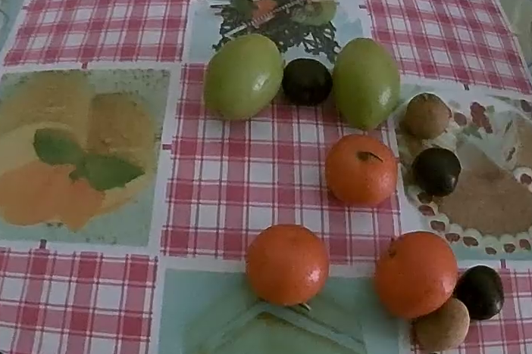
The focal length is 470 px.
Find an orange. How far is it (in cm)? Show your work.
Location: (288, 257)
Edge pixels: (246, 262), (328, 267)
Apparent span = sqrt((328 - 246)**2 + (267 - 262)**2) = 82 px
Actual span ~ 3.6 cm
Distance = focal length * actual span / apparent span = 470 * 3.6 / 82 = 20.6 cm
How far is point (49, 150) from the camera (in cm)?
25.7
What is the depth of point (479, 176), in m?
0.241
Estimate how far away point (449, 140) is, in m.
0.251
